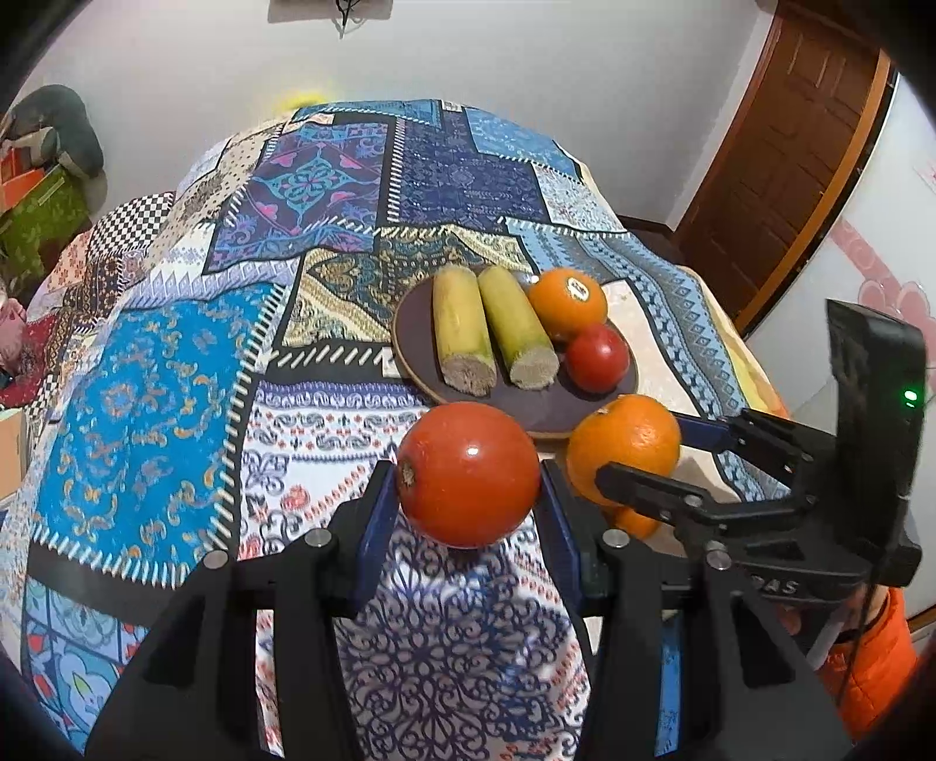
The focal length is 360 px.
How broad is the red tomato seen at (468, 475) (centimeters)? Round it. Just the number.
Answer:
4
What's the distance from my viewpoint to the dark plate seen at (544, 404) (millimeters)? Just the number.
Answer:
240
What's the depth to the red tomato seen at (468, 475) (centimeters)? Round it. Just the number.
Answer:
10
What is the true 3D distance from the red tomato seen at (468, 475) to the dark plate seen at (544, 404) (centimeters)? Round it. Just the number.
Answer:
15
